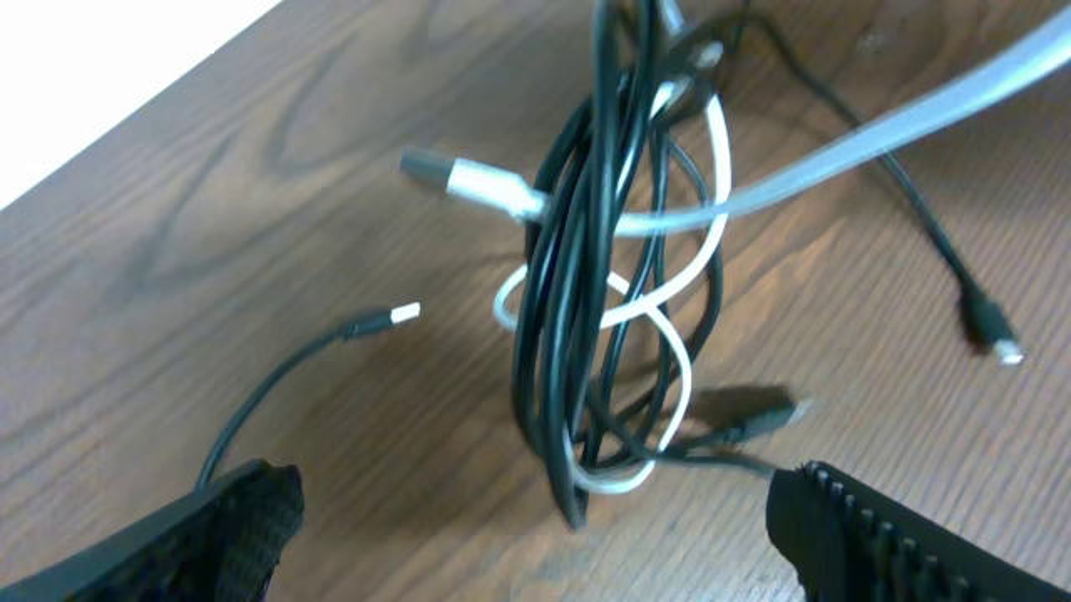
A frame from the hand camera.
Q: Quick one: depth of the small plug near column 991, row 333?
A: 22.4 cm
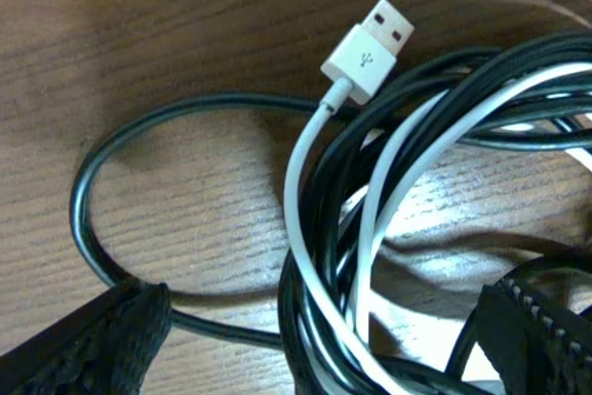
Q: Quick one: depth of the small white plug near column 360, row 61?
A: 10.4 cm
